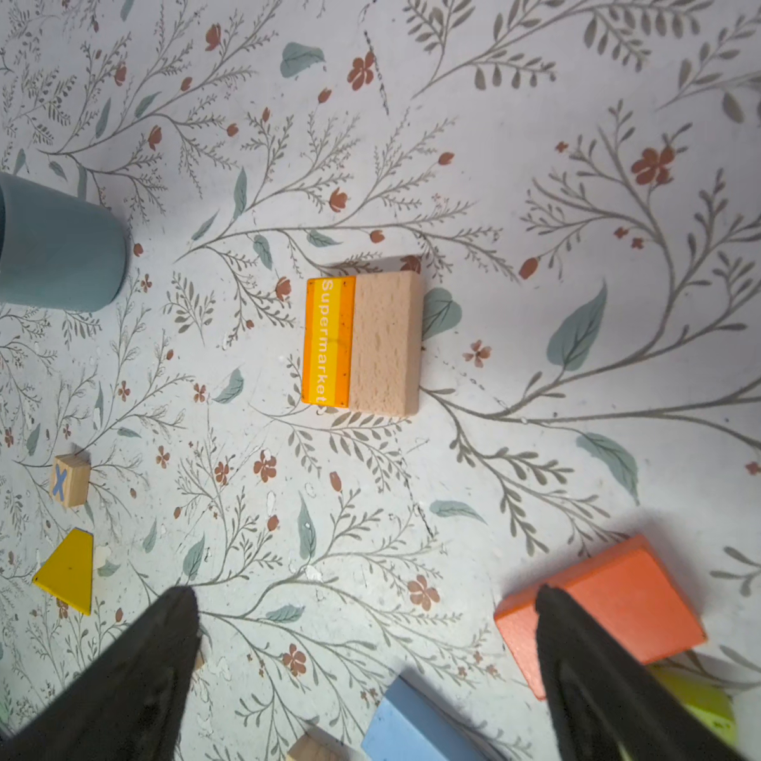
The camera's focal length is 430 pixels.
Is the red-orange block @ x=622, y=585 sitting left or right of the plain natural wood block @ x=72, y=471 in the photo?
right
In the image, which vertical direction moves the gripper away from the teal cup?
down
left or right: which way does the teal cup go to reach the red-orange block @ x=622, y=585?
right
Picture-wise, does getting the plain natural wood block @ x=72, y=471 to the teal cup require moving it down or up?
up
